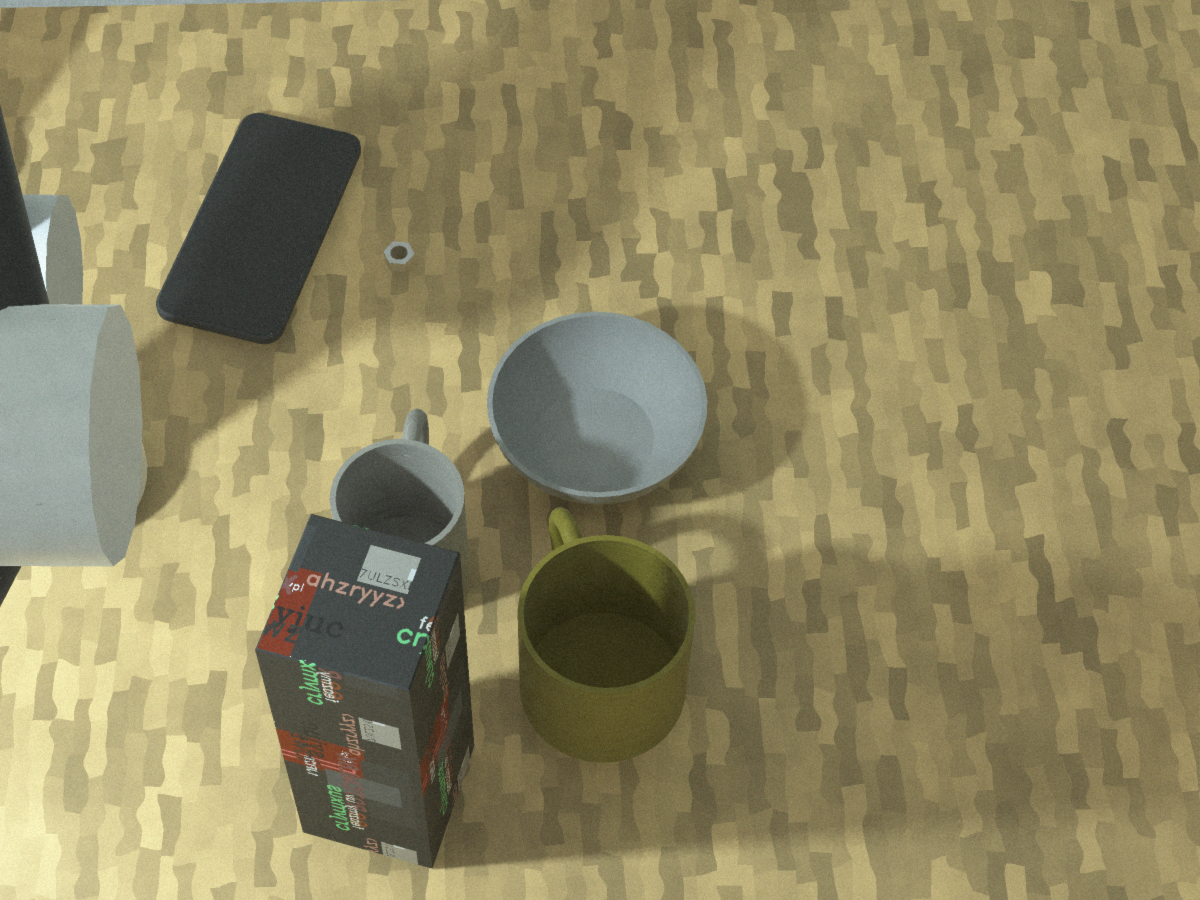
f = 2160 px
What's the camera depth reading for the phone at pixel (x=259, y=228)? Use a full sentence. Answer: Seen from the camera, the phone at pixel (x=259, y=228) lies at a depth of 1.29m.
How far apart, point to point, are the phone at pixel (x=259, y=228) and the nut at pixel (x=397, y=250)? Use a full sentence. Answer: The direct distance between the phone at pixel (x=259, y=228) and the nut at pixel (x=397, y=250) works out to 0.08m.
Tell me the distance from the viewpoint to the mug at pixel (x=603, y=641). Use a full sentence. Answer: Measured from the camera, the mug at pixel (x=603, y=641) is 1.15m away.
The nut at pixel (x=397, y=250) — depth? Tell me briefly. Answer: The depth of the nut at pixel (x=397, y=250) is 1.29m.
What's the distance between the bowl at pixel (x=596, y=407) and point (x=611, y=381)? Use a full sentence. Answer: distance from the bowl at pixel (x=596, y=407) to point (x=611, y=381) is roughly 0.02m
